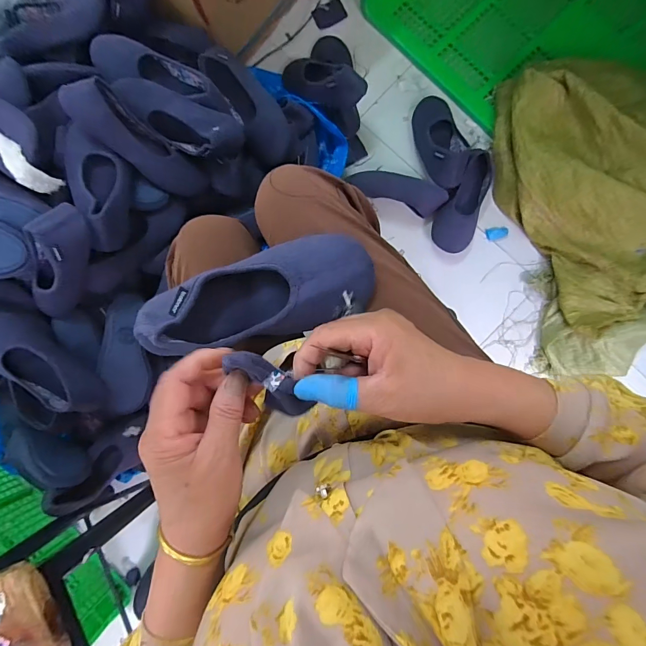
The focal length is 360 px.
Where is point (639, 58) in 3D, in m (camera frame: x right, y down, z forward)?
(0.853, -0.714, 0.969)

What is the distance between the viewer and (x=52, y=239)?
0.582 m

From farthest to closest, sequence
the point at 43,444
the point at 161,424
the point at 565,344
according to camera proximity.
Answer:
the point at 565,344
the point at 43,444
the point at 161,424

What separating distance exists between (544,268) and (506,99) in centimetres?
40.6

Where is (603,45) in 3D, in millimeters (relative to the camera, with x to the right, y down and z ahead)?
(776, -769, 995)

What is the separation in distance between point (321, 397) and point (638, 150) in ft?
2.945

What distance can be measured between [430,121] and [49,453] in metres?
1.107

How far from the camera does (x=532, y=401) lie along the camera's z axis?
242 mm

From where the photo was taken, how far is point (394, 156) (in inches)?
35.78

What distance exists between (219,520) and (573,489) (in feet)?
0.704

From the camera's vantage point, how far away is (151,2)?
73.4 cm

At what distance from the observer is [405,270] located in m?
0.432

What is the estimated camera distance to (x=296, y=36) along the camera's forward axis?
3.099 ft

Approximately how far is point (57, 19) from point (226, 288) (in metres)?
0.841

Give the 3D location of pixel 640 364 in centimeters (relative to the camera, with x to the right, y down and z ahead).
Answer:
(81.8, 10.8, 92.6)

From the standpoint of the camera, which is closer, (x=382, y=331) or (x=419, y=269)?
(x=382, y=331)

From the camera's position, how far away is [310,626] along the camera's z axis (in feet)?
0.548

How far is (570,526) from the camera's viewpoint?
0.167 m

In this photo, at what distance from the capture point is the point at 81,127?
643 millimetres

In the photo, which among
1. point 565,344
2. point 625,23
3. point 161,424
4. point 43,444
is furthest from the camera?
point 625,23

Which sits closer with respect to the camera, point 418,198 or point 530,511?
point 530,511

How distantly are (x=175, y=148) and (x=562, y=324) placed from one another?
3.031 ft

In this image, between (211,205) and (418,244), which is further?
(418,244)
